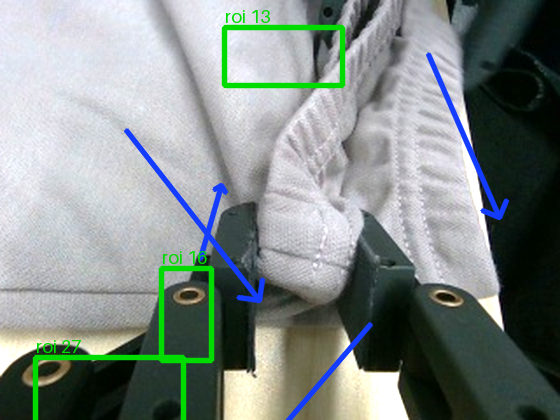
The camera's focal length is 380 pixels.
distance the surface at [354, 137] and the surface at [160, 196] 6.1 cm.
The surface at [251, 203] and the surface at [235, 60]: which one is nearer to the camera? The surface at [251, 203].
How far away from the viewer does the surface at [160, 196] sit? 10.2 cm.
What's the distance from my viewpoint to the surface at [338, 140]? 11.1 cm.
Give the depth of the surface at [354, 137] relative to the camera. 11.8 cm.
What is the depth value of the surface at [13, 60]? 12.4 cm.
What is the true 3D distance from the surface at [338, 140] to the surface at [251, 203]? 3.4 cm.
